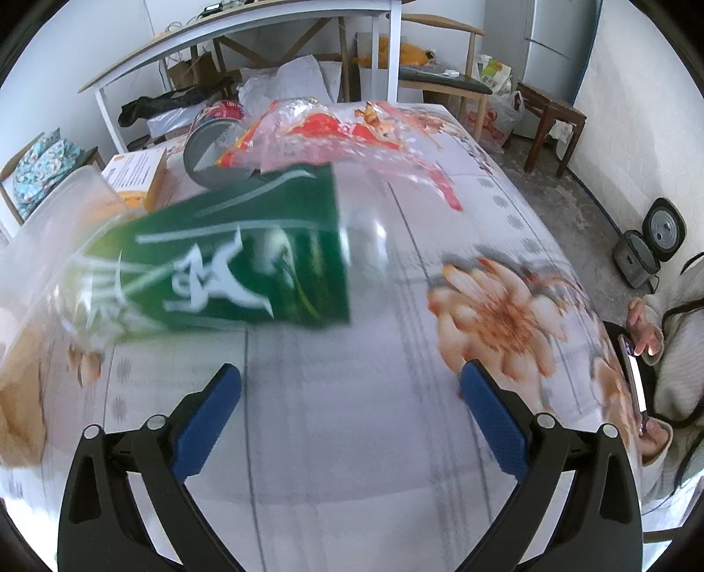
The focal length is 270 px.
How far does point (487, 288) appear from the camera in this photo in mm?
136

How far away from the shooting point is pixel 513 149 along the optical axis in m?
1.249

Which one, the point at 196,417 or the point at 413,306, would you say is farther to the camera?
the point at 413,306

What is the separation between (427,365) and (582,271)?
1.060 metres

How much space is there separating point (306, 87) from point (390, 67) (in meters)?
0.623

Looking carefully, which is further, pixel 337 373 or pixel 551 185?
pixel 551 185

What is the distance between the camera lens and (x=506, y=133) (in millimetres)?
1087

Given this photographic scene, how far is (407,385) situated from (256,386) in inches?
2.66

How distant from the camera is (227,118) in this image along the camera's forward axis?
6.26 inches

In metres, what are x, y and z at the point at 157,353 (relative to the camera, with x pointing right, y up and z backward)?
(-0.107, -0.035, -0.120)

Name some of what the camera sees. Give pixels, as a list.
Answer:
- green-labelled clear plastic cup (238, 264)
- red-printed wrapper (343, 132)
- rice cooker (656, 242)
- seated person (673, 317)

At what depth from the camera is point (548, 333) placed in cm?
11.7

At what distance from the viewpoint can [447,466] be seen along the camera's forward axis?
8.9cm

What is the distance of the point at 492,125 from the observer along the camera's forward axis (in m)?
1.072

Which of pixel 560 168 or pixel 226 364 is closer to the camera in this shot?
pixel 226 364

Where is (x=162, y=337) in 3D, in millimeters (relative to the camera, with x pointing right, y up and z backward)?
(-106, -27, -126)

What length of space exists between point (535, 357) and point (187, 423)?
15.1 cm

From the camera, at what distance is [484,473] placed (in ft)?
0.278
